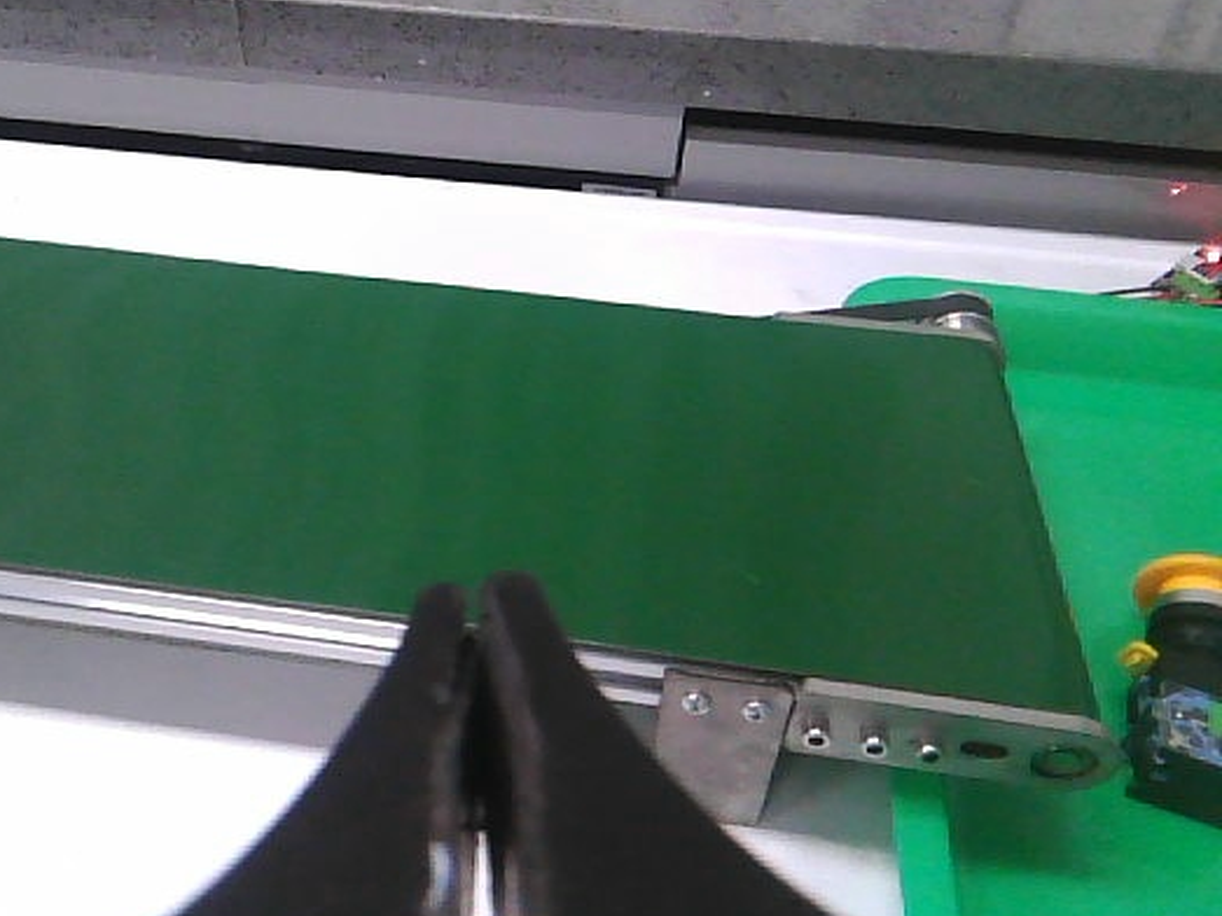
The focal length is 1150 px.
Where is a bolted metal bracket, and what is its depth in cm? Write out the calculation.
Pixel: (720, 723)
Endpoints: (657, 736), (777, 754)
Size in pixels = √((777 − 657)² + (754 − 736)²) = 121 px
Physical size ≈ 3.3 cm
Distance = focal length × physical size ÷ size in pixels = 1150 × 3.3 ÷ 121 = 31.4 cm
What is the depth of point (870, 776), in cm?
35.6
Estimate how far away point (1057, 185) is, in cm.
56.4
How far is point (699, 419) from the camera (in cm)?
37.2
